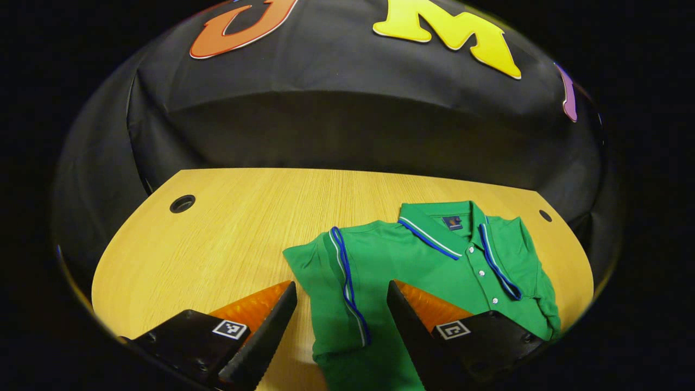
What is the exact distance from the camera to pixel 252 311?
6.8 cm

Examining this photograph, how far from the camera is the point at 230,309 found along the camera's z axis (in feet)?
0.203
